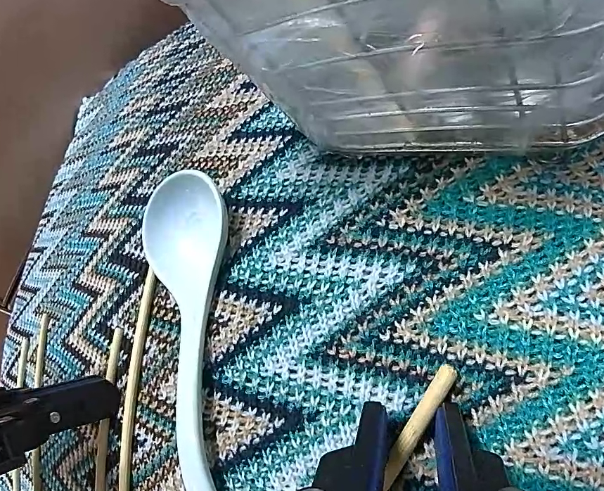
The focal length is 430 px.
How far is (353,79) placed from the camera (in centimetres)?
12.8

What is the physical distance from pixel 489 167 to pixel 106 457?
0.717ft

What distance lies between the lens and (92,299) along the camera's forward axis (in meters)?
0.25

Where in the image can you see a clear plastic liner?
(435, 22)

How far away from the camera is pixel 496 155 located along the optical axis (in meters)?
0.14

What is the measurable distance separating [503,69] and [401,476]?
119 millimetres

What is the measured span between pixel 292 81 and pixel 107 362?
0.558 feet

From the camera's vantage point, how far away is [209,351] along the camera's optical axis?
0.562ft

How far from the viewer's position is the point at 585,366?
0.09 meters

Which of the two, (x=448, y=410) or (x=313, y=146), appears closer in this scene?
(x=448, y=410)

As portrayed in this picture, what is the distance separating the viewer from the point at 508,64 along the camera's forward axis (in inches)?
3.93

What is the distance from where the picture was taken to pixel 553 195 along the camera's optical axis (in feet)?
0.40

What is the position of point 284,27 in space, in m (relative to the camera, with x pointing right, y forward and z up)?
(-0.008, 0.114, 0.063)

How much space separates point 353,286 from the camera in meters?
0.15

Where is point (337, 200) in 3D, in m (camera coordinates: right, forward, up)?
(0.013, 0.166, 0.017)

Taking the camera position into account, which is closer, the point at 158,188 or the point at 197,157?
the point at 158,188

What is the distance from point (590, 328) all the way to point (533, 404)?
2.7cm

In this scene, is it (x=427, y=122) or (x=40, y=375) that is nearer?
(x=427, y=122)

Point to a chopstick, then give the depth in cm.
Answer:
(425, 416), 11.1 cm
